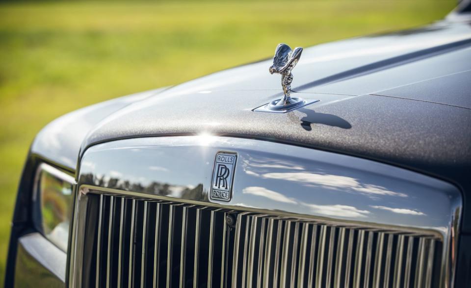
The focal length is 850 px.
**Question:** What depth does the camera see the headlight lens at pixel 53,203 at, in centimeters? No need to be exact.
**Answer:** around 178 cm

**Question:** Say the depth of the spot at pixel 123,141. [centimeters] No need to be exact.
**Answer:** around 152 cm

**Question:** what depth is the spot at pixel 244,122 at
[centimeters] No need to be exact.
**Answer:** around 141 cm

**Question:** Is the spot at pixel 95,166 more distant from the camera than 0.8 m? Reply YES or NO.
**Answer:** YES

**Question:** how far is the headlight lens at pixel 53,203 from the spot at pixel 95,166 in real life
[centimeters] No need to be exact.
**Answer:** around 29 cm

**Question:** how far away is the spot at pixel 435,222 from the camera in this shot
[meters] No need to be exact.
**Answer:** around 1.21 m

